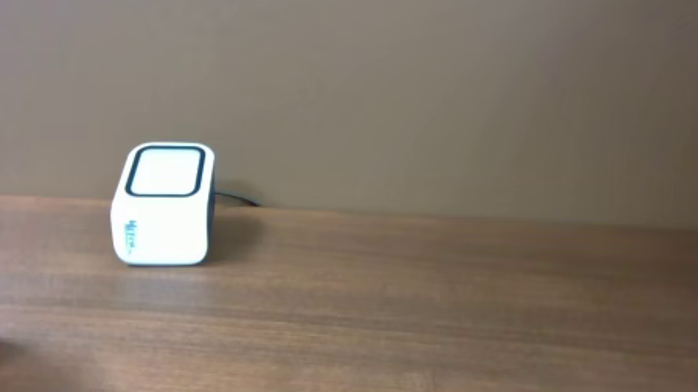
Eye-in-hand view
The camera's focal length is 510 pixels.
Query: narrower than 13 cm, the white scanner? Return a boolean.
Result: true
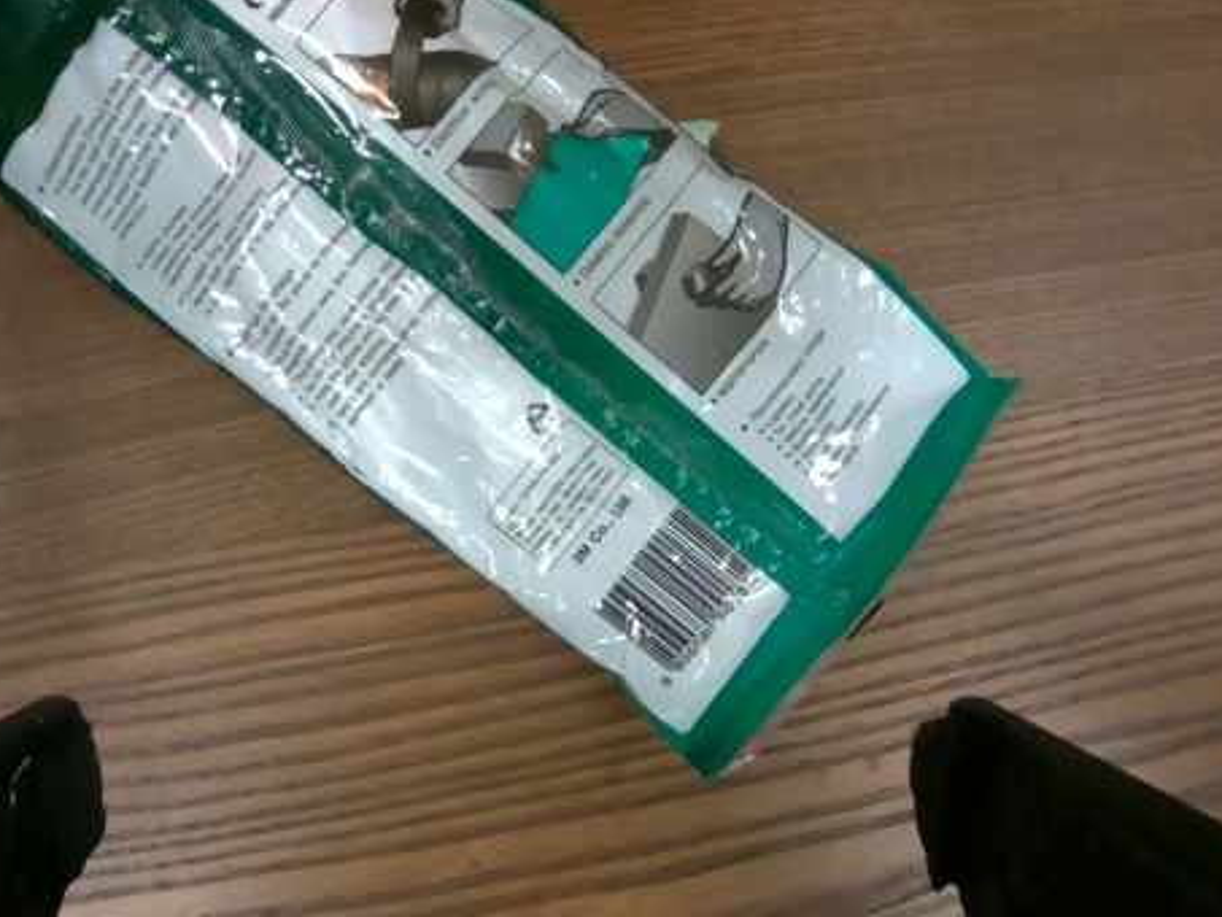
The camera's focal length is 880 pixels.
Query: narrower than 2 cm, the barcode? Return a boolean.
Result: false
